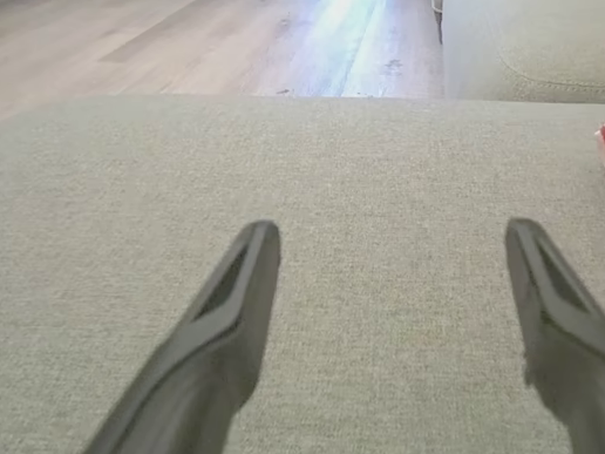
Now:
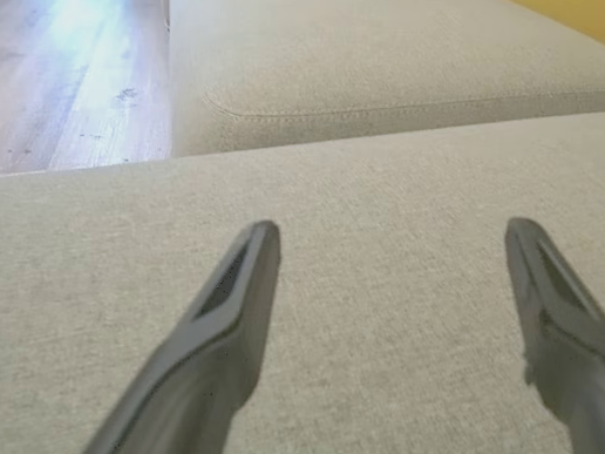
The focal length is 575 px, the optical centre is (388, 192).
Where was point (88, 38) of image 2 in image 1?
[363, 13]
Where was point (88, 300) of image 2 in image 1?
[487, 167]
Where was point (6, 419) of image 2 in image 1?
[460, 213]
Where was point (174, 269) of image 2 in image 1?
[537, 160]
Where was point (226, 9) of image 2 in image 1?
out of view
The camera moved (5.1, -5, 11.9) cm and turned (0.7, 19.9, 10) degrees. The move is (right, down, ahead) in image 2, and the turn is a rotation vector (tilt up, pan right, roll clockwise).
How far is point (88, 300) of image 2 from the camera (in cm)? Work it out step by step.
Same point in image 1: (487, 167)
Lens distortion: small
Without the rotation = (487, 167) rotated by (-0.7, -19.9, -10) degrees = (281, 175)
Disparity in x = 281 - 88 = 193 px
Pixels from centre = 281 - 388 = -107 px
Depth = (focal length * move right - pixels from centre * move ahead) / disparity = (575 * 5.1 - (-107) * 11.9) / 193 = (2932.5 - (-1273.3)) / 193 = 4205.8 / 193 = 21.8 cm
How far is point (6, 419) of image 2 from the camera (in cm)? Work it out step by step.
Same point in image 1: (460, 213)
Lens distortion: too large to triangulate
Depth: about 16.6 cm
